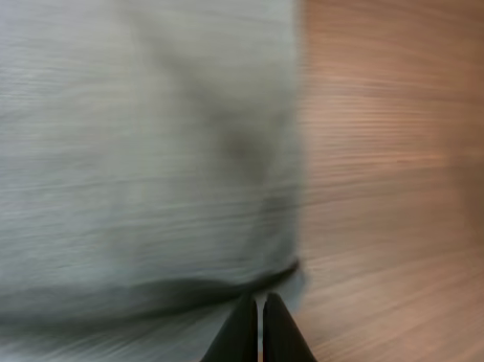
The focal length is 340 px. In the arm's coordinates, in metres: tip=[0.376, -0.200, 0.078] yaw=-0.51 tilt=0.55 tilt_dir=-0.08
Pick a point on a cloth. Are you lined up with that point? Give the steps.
Cloth: pixel (114, 152)
Going straight down, the gripper lands at: (178, 222)
Error right in the image ≈ -0.026 m
Error up in the image ≈ 0.036 m
Image right, in the arm's axes = (cos(yaw), sin(yaw)) = (cos(-0.51), sin(-0.51)) = (0.873, -0.488)
Image up, in the arm's axes = (-sin(yaw), cos(yaw)) = (0.488, 0.873)
Move = error right × image right + error up × image up = -0.026 × (0.873, -0.488) + 0.036 × (0.488, 0.873) = (-0.005, 0.044) m
Target = tip + move = (0.376, -0.200) + (-0.005, 0.044) = (0.371, -0.156) m
Distance to move = √((-0.005)² + 0.044²) = 0.044 m
Lined up (within 0.02 m)? 0.044 ≥ 0.02, so no
